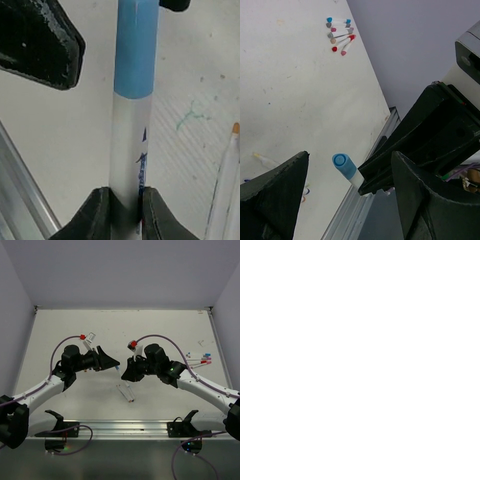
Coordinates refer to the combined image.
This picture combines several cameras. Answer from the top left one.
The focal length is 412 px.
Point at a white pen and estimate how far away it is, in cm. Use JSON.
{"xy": [128, 156], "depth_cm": 13.3}
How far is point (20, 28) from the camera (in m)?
0.090
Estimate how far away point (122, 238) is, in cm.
15.0
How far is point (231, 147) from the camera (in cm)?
28.9
